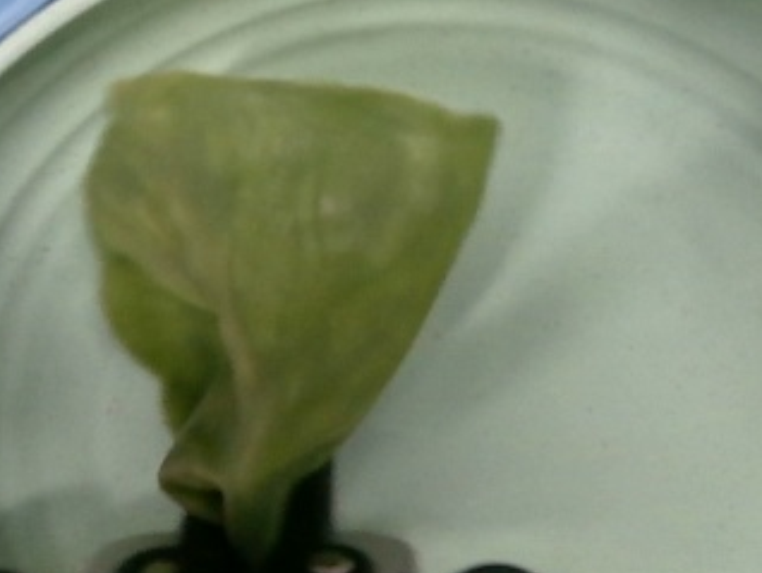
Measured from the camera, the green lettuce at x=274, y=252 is 12.6 centimetres away.
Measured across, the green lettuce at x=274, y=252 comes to 4.9 centimetres.
